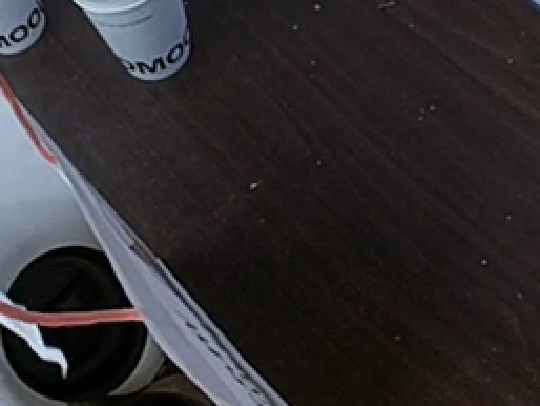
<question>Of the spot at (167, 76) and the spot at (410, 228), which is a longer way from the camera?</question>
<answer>spot at (167, 76)</answer>
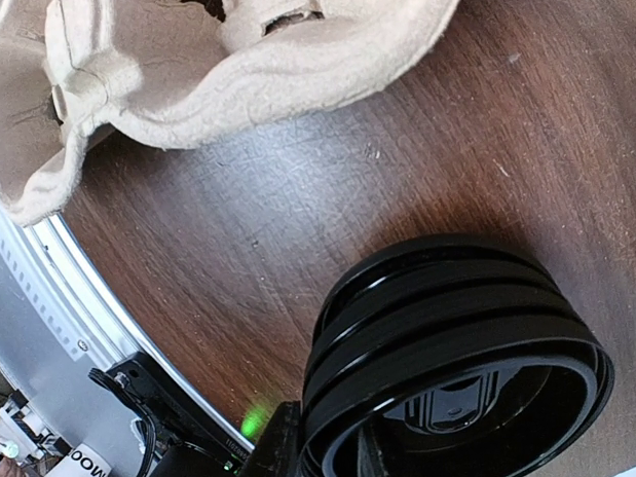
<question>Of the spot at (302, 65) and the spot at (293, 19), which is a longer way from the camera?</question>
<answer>spot at (293, 19)</answer>
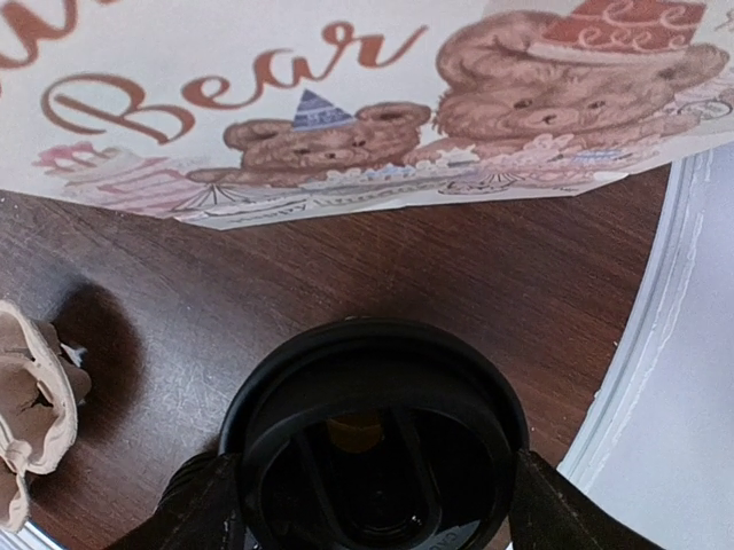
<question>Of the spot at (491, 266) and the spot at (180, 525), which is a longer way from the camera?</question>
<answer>spot at (491, 266)</answer>
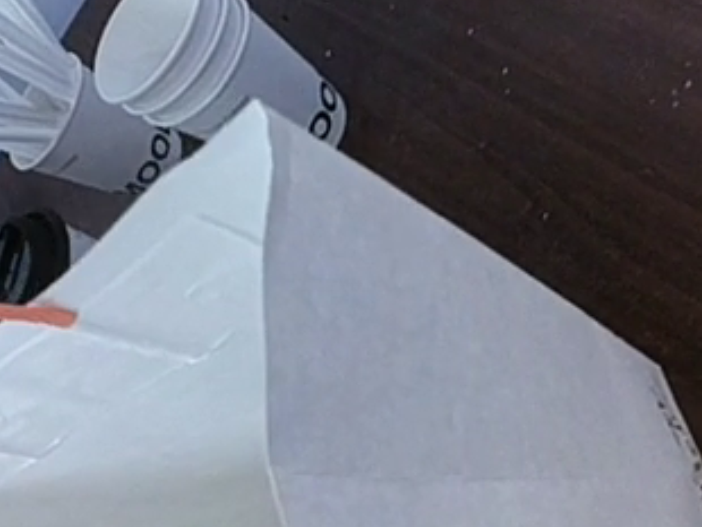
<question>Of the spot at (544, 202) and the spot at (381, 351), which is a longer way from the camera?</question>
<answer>spot at (544, 202)</answer>
